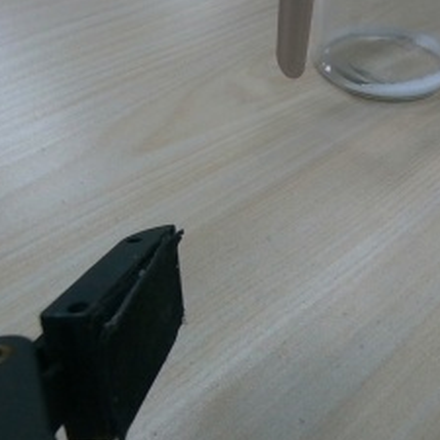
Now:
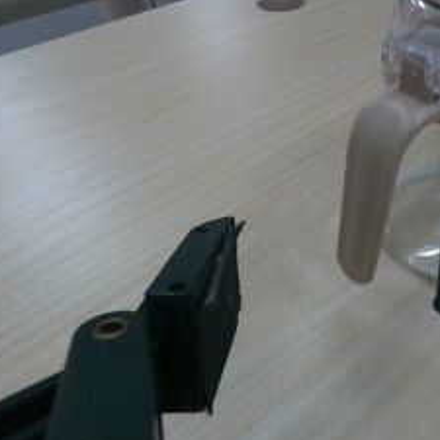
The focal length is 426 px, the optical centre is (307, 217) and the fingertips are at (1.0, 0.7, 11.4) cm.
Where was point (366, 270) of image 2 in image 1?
[298, 62]
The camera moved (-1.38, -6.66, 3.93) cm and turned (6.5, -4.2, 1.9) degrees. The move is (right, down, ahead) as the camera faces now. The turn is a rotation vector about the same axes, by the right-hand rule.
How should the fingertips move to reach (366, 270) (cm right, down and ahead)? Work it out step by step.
Same point in image 1: (298, 62)
Lens distortion: small
Without the rotation = (298, 62) rotated by (-6.5, 4.2, -1.9) degrees = (325, 115)
Disparity in y = 115 - 270 = -155 px
Pixels from centre = 115 - 217 = -102 px
Depth = (focal length * move down - pixels from centre * move ahead) / disparity = (426 * (-6.66) - (-102) * 3.93) / (-155) = (-2837.16 - (-400.86)) / (-155) = -2436.3 / (-155) = 15.7 cm
Right of the camera = (x - centre x) * depth / focal length = (366 - 307) * 15.7 / 426 = 2.2 cm
Down from the camera = (y - centre y) * depth / focal length = (270 - 217) * 15.7 / 426 = 2.0 cm
Offset = (right, down, depth) - fingertips = (2.2, 2.0, 15.7) - (1.0, 0.7, 11.4) = (1.2, 1.3, 4.3) cm
Between the fingers? no
